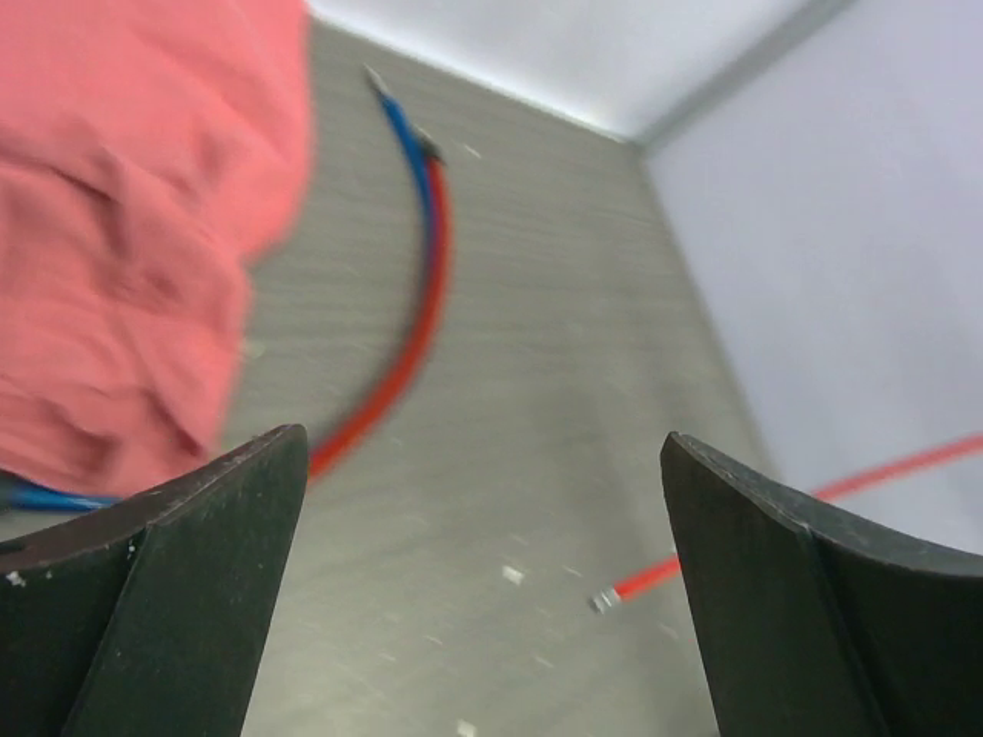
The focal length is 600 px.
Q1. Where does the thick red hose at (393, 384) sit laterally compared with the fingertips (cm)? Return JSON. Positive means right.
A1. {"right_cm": -6.8}

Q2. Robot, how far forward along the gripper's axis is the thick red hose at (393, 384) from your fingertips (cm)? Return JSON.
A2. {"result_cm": 18.4}

